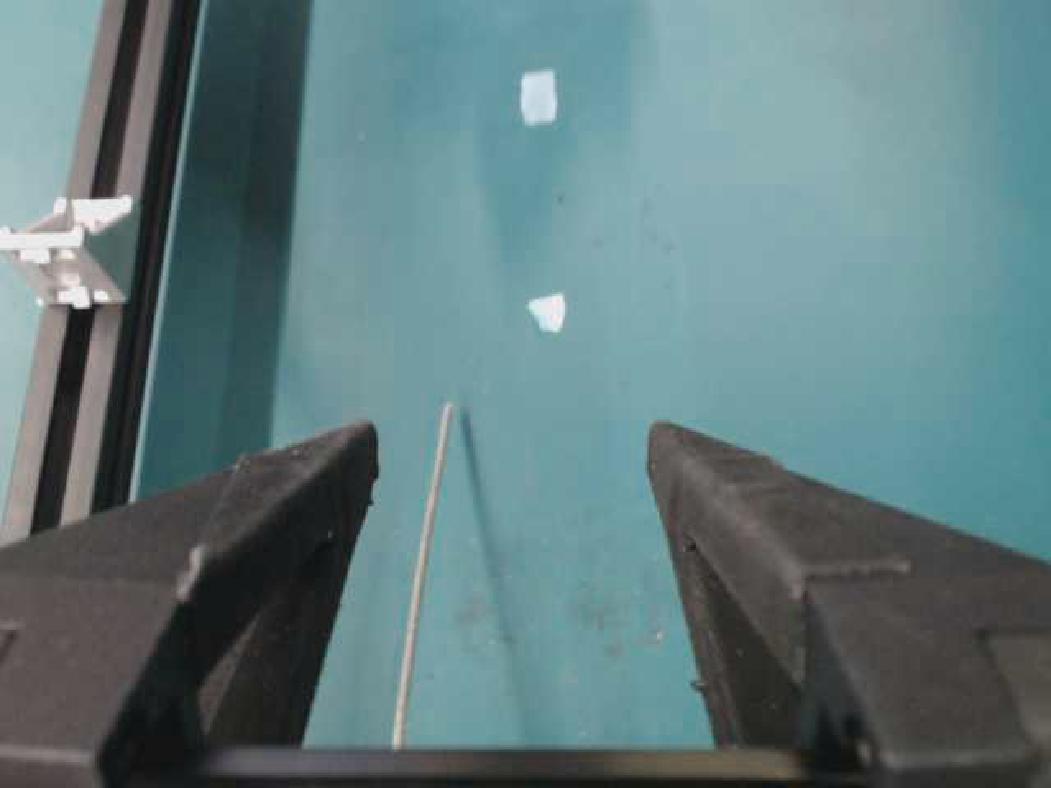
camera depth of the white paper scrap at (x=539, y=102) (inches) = 12.6
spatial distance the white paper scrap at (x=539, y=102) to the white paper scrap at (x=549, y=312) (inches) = 2.8
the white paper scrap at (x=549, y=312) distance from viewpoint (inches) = 11.6
